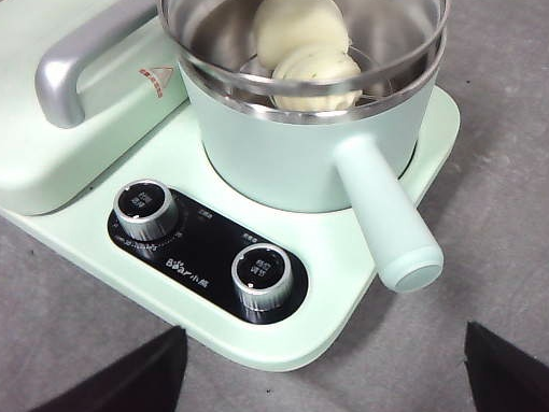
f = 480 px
the long side handle seen at (62, 64) left or right of hand = Left
Wrist-cam up/down from the gripper axis toward the long side handle seen at (62, 64) = Up
tool tip to the long side handle seen at (62, 64) along axis = 19.2 centimetres
